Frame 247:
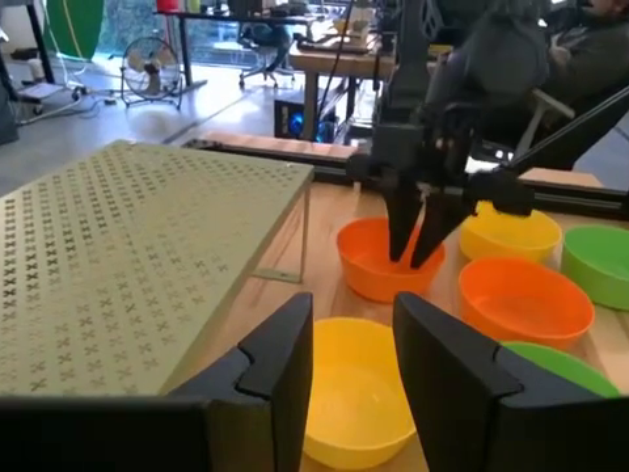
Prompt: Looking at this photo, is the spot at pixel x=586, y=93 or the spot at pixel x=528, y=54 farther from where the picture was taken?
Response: the spot at pixel x=586, y=93

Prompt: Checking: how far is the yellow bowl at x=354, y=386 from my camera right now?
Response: roughly 35.1 centimeters

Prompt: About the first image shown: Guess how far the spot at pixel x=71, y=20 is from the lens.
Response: roughly 427.2 centimeters

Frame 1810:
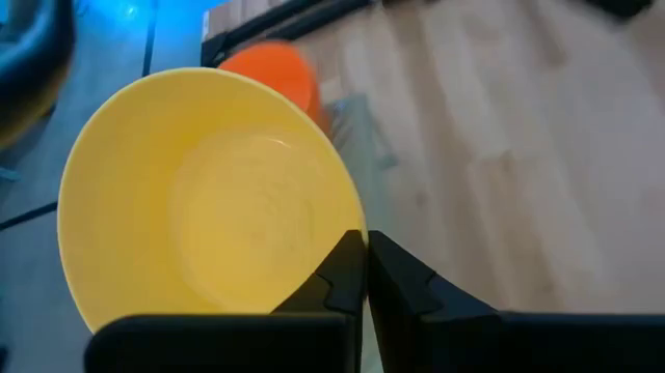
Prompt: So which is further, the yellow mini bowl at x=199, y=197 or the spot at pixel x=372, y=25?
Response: the spot at pixel x=372, y=25

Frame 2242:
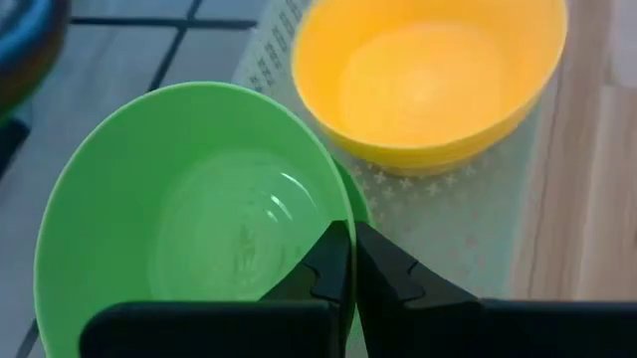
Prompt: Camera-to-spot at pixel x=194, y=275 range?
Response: roughly 14.8 centimeters

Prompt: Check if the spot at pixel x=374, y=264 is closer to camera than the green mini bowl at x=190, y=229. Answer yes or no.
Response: yes

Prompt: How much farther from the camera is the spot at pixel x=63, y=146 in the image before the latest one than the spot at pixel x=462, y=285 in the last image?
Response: 233.1 centimeters

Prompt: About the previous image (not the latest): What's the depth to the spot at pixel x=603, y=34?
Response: roughly 35.8 centimeters

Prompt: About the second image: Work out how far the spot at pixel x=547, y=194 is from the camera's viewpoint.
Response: roughly 33.1 centimeters

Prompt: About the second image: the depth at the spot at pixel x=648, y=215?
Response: roughly 29.3 centimeters

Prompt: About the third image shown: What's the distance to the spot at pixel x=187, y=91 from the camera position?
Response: roughly 12.5 centimeters

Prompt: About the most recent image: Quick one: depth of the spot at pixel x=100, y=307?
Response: roughly 13.1 centimeters

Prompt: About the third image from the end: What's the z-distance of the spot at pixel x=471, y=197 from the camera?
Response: roughly 36.2 centimeters

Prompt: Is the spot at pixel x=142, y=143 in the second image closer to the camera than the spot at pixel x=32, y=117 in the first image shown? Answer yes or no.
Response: yes

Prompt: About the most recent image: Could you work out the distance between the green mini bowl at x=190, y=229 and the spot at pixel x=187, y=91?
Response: roughly 6.3 centimeters

